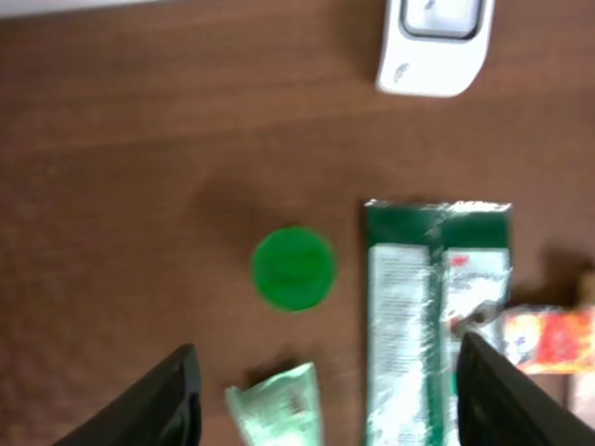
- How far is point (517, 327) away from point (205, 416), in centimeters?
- The actual distance between point (517, 327) and point (205, 416) is close to 35.3 cm.
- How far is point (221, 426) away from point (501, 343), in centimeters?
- The actual distance between point (221, 426) and point (501, 343) is close to 27.5 cm.
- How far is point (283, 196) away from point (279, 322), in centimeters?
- The actual distance between point (283, 196) and point (279, 322) is close to 12.4 cm.
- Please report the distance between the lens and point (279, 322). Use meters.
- The camera sees point (279, 322) at a depth of 0.391 m.
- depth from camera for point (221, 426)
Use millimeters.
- The distance between the lens and point (221, 426) is 383 mm.
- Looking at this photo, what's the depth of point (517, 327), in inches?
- Point (517, 327) lies at roughly 14.0 in from the camera.
